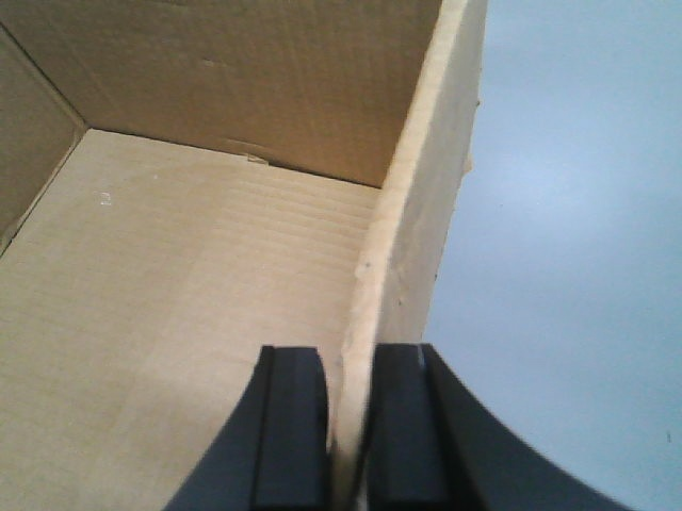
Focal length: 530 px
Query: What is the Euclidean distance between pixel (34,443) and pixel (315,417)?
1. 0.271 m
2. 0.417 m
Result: 1
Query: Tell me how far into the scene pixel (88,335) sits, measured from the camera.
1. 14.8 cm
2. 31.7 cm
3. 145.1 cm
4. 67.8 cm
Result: 2
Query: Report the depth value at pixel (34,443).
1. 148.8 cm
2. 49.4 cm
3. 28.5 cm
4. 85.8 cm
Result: 3
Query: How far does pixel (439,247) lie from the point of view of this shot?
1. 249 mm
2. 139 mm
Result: 1
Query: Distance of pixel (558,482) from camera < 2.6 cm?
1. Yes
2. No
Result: 2
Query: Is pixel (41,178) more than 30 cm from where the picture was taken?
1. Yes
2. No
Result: 1
